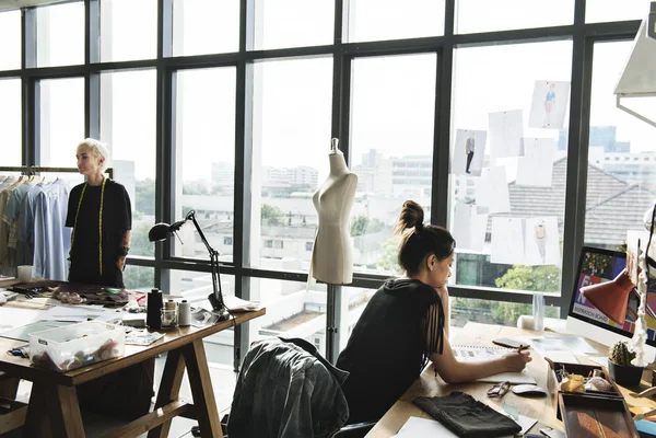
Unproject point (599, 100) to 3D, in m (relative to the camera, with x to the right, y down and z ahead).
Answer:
(1.52, -0.66, 3.08)

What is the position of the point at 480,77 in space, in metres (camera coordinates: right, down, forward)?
(0.93, -0.86, 3.37)

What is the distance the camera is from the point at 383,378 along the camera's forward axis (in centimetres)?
191

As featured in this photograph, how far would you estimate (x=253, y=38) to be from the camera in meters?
3.97

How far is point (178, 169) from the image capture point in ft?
14.3

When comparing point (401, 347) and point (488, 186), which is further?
point (488, 186)

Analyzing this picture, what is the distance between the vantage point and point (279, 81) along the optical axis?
13.1ft

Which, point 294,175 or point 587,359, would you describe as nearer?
point 587,359

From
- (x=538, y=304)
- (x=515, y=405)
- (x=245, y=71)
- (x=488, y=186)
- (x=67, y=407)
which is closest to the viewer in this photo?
(x=515, y=405)

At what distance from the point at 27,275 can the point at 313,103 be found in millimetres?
2132

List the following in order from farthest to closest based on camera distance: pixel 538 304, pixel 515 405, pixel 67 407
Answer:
pixel 538 304 > pixel 67 407 > pixel 515 405

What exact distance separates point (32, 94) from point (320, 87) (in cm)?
274

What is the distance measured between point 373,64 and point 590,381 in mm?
2630

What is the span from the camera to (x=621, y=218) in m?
3.08

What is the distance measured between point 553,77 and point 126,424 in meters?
2.88

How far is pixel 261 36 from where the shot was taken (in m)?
3.99

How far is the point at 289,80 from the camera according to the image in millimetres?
3943

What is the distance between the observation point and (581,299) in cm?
238

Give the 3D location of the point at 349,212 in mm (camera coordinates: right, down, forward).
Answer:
(124, -35, 3195)

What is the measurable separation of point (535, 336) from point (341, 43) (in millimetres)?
2202

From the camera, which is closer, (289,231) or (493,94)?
(493,94)

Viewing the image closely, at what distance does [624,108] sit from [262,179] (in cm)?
265

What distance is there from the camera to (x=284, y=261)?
13.0 ft
